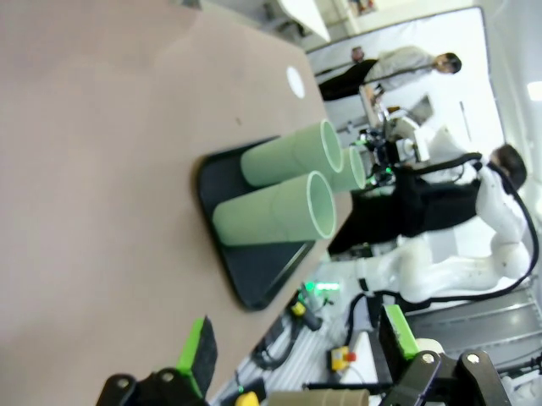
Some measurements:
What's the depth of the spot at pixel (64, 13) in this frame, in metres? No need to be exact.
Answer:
0.26 m
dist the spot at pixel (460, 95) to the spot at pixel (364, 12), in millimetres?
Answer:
1703 mm
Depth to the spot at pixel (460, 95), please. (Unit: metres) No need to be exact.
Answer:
2.77 m
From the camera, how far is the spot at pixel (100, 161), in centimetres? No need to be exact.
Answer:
30 cm
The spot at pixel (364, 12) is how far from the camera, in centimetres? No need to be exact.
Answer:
338 cm
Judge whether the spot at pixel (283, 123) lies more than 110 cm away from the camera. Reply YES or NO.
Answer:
NO
